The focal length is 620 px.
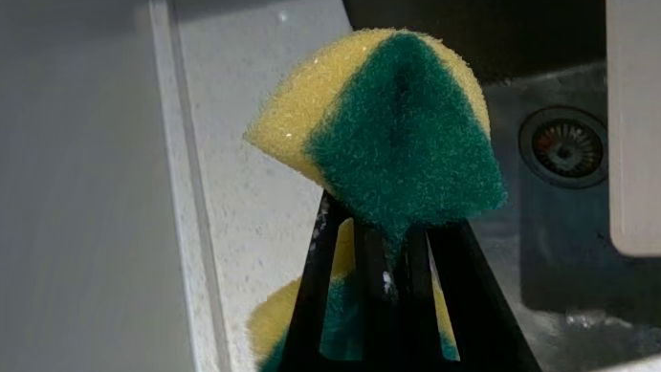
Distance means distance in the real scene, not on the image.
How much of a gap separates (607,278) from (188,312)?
0.47 meters

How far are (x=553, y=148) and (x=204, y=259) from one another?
0.48m

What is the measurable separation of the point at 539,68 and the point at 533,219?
8.12 inches

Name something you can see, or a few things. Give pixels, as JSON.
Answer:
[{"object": "yellow-and-green scrubbing sponge", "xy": [391, 129]}]

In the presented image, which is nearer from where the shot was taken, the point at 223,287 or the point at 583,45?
the point at 223,287

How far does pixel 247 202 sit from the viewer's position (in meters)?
0.49

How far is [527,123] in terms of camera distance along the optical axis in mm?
778

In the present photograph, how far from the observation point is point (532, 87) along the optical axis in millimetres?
799

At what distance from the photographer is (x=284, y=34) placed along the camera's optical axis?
0.58 m

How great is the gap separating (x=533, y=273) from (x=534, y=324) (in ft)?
0.19

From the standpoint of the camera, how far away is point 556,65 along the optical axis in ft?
2.61

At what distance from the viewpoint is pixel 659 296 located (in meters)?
0.66

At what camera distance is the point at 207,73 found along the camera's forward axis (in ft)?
1.85

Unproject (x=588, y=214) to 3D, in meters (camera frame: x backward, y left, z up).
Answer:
(-0.717, -0.298, -0.033)

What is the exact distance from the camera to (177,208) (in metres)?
0.48

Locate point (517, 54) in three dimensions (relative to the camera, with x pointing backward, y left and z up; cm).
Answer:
(-76.5, -22.9, 16.1)

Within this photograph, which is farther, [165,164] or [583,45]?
[583,45]
